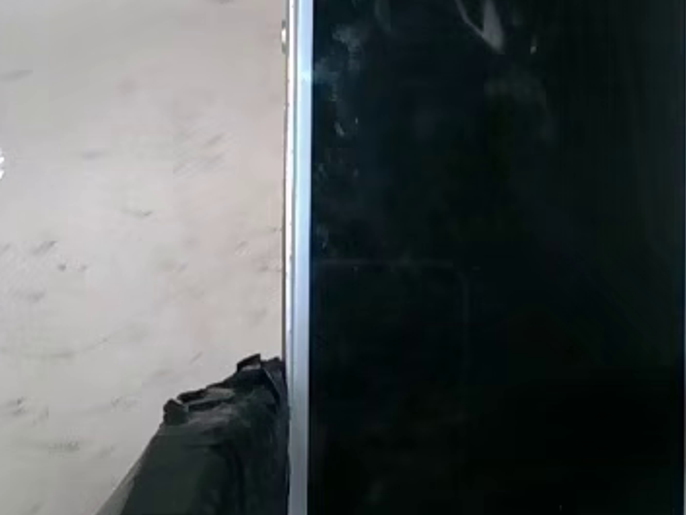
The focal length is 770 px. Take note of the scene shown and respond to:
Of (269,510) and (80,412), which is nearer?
(269,510)

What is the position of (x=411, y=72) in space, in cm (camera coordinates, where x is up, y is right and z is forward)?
(2.3, 0.9, 10.0)

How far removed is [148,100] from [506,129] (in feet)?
0.168

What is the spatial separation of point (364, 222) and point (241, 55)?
32 millimetres

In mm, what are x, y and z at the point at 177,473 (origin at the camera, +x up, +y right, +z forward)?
(-20, -15, 71)

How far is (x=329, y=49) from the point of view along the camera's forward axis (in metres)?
0.102

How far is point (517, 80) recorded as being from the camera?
0.099m

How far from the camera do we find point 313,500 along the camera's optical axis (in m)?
0.097

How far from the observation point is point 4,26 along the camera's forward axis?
0.383 feet

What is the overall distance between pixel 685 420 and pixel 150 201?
7.9 cm

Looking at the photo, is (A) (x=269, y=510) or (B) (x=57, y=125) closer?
(A) (x=269, y=510)

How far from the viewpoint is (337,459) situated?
97 millimetres

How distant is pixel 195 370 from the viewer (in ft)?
0.359

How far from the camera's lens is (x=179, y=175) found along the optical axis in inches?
4.45

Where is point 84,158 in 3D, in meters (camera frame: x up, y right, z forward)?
(0.014, -0.036, 0.115)

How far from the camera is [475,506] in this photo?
9.5 cm

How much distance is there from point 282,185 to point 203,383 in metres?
0.030

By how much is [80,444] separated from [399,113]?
0.209 ft

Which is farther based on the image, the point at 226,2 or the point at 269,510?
the point at 226,2

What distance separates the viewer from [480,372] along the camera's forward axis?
0.096m

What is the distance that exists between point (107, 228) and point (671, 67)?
0.261 ft
